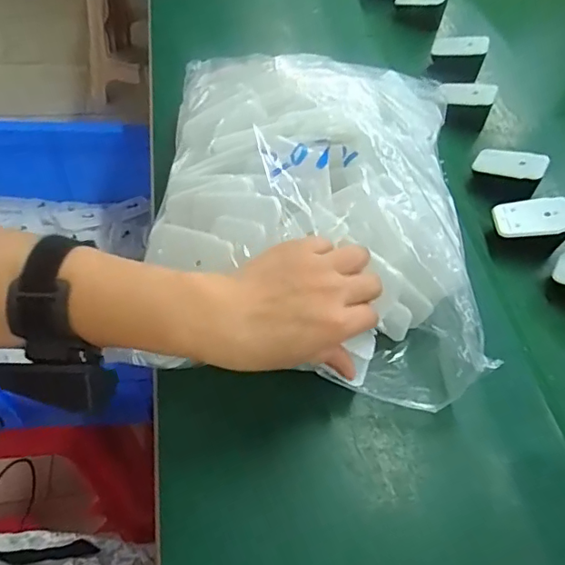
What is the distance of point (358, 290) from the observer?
1.088 feet

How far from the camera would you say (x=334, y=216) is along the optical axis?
37.2cm

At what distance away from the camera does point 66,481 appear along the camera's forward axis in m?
1.076

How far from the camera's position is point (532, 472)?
376 mm

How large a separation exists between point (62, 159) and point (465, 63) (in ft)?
1.826

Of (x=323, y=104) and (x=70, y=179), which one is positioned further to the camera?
(x=70, y=179)

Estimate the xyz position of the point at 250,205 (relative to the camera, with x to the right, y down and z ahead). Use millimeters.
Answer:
(-23, -55, 377)

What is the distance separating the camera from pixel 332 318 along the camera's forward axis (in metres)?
0.310

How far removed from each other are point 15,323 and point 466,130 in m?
0.495

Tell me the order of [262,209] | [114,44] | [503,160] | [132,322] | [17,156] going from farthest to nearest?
1. [114,44]
2. [17,156]
3. [503,160]
4. [262,209]
5. [132,322]

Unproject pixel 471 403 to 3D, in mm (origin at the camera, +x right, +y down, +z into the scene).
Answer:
(145, 93, 401)

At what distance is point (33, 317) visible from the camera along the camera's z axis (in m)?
0.299

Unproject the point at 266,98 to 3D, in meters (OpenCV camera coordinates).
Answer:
(-0.013, -0.147, 0.418)

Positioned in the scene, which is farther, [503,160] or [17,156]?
[17,156]

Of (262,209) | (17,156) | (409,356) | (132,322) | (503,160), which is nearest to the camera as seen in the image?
(132,322)

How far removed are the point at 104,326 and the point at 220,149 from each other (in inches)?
6.72

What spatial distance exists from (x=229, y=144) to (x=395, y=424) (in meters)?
0.247

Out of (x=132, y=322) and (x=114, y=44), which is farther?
(x=114, y=44)

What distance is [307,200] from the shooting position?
1.239 ft

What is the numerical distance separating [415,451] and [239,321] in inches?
6.79

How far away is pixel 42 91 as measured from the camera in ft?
5.713

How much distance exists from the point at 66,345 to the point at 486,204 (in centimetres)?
41.3

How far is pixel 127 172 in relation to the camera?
76.2 centimetres
